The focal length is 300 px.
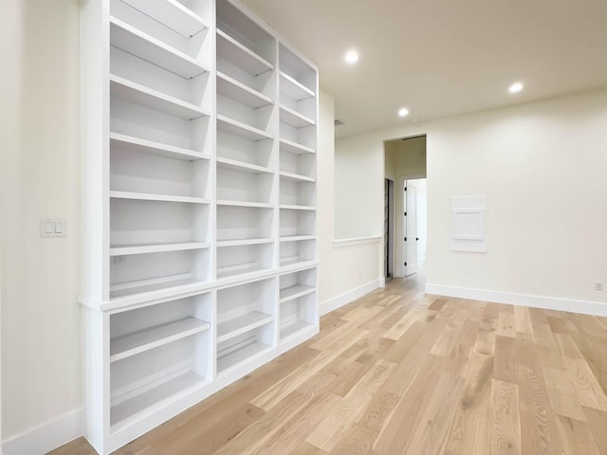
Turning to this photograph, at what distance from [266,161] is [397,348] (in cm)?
220

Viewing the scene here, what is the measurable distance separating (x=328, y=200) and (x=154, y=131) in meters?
2.41

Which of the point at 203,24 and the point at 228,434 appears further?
the point at 203,24

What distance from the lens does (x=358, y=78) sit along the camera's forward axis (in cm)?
359

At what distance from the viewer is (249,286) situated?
2.80m

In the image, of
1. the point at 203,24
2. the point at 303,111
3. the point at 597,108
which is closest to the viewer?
the point at 203,24

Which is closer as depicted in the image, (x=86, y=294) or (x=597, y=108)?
(x=86, y=294)

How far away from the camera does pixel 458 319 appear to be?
3.74 meters

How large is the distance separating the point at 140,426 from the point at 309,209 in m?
2.23

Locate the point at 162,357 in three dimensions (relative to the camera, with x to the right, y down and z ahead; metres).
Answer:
(-1.01, 0.93, 2.13)

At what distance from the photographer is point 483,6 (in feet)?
7.82

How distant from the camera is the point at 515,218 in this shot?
4406 mm

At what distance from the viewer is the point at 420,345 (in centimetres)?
298

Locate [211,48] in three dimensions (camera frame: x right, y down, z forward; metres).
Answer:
(-0.66, -1.27, 2.11)

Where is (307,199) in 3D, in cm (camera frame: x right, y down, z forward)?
(5, -32, 335)

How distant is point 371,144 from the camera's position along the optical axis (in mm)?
5605

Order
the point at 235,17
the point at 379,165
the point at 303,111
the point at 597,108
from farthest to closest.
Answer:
1. the point at 379,165
2. the point at 597,108
3. the point at 303,111
4. the point at 235,17

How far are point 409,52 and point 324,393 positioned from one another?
3256 mm

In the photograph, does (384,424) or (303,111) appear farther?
(303,111)

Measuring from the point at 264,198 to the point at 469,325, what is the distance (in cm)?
285

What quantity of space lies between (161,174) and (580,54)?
13.9 feet

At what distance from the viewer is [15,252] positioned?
1.53 meters

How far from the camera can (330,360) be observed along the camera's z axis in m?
2.67
